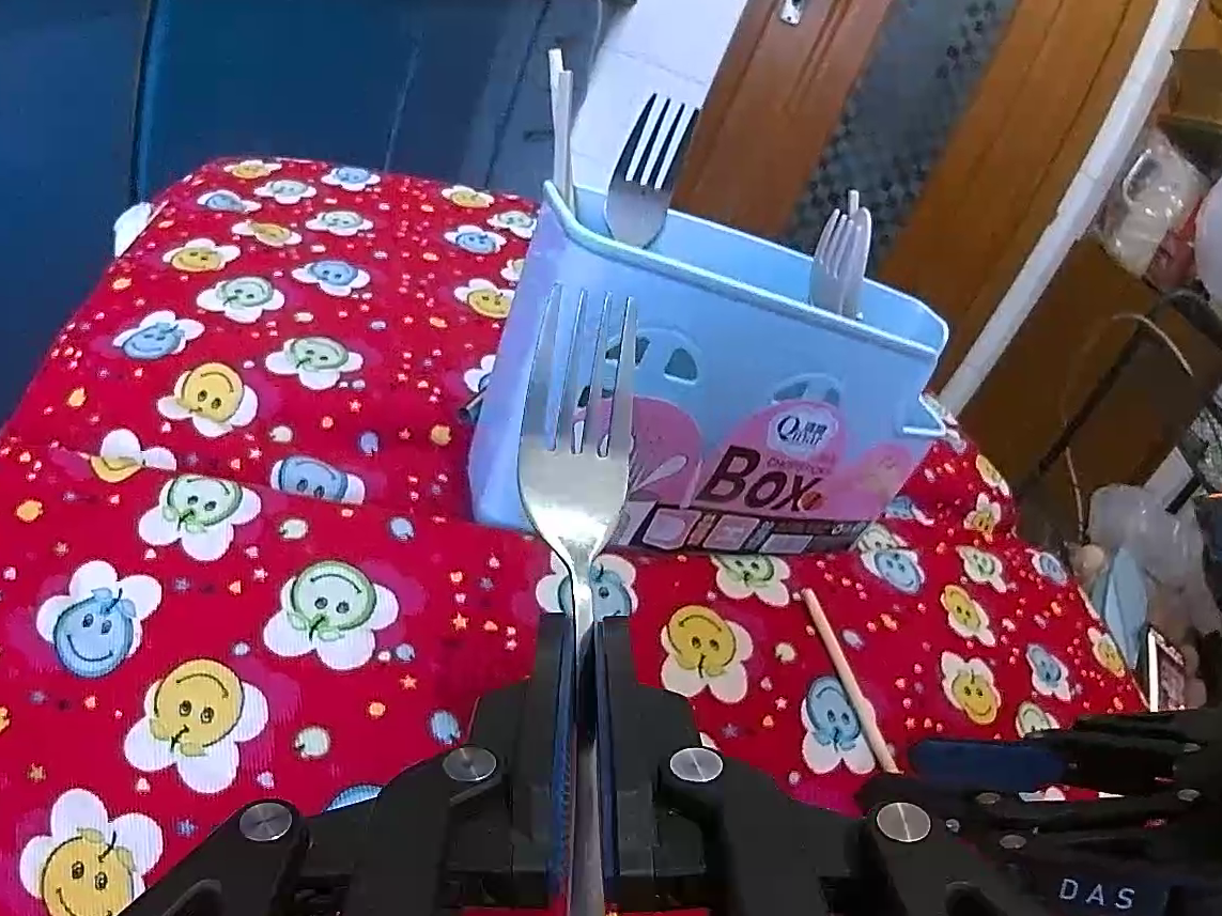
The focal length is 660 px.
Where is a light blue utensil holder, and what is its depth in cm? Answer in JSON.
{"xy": [731, 345], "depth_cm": 19.9}
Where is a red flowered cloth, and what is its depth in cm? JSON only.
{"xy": [209, 581], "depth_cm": 17.2}
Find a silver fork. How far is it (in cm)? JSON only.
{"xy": [571, 490], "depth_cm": 13.6}
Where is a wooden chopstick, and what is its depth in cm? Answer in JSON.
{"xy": [820, 620], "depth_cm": 23.8}
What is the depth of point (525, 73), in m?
1.136
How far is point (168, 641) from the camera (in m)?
0.154
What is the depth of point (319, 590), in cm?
18.6
